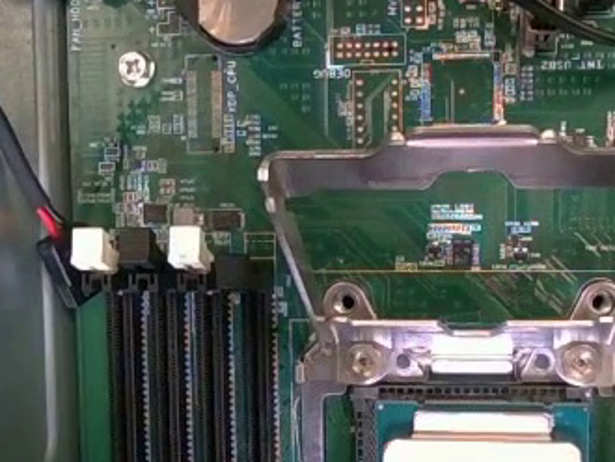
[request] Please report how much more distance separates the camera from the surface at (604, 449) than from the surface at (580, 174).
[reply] About 4.8 centimetres
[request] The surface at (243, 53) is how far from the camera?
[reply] About 16.9 centimetres
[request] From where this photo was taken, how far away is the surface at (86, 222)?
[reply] About 17.7 centimetres
